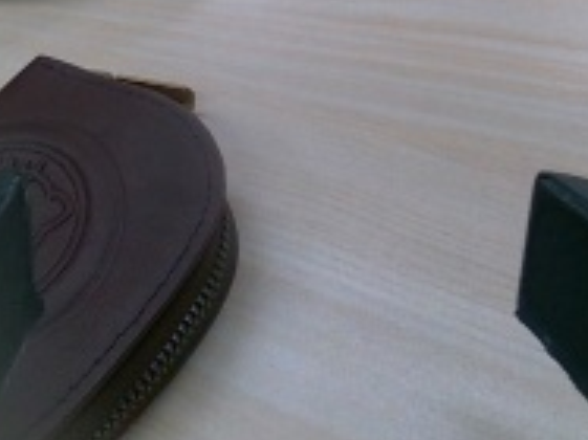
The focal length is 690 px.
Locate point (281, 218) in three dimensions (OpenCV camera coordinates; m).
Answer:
(-0.004, -0.001, 0.176)

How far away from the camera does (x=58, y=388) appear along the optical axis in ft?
0.426

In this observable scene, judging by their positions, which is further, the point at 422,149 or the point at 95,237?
the point at 422,149

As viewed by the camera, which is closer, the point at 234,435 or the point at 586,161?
the point at 234,435

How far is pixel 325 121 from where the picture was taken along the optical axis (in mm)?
190

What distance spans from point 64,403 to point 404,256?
0.084 meters

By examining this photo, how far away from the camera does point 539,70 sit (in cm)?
18.9

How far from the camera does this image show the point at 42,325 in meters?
0.138

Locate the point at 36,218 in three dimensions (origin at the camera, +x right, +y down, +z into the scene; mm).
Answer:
(-59, 0, 152)

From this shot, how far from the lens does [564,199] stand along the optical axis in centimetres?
9.1

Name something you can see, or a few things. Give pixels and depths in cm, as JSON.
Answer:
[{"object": "brown pouch", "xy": [83, 215], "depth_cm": 15.1}]

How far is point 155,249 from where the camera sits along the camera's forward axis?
0.473 feet

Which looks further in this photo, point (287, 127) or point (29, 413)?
point (287, 127)

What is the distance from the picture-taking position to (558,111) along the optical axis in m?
0.182

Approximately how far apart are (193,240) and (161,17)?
106 mm

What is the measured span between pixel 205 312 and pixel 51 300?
0.111ft

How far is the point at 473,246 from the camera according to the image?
0.546ft

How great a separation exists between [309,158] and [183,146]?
0.128 ft
